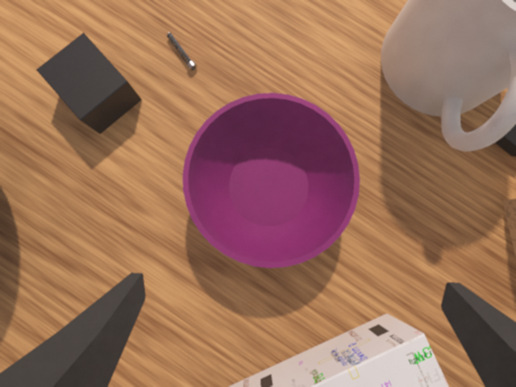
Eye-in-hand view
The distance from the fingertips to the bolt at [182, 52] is 18.4 cm.
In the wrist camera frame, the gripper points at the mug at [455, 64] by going up.
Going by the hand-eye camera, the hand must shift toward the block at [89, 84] up.
